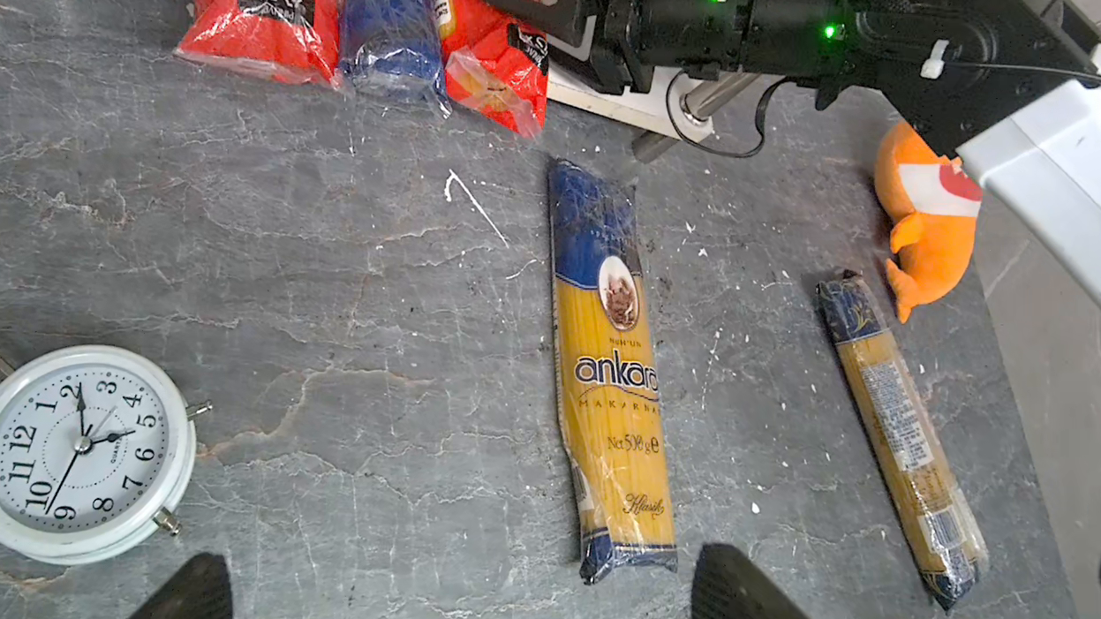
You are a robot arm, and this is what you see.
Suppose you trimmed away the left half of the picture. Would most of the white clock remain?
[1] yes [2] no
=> [2] no
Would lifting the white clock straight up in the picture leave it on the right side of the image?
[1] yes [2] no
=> [2] no
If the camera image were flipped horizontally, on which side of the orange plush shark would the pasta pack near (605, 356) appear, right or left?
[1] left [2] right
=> [2] right
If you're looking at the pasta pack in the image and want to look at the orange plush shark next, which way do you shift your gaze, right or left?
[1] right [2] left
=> [1] right
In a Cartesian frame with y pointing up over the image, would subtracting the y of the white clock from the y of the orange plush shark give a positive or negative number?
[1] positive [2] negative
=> [1] positive
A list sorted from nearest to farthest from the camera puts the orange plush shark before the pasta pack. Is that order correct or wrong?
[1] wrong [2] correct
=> [1] wrong
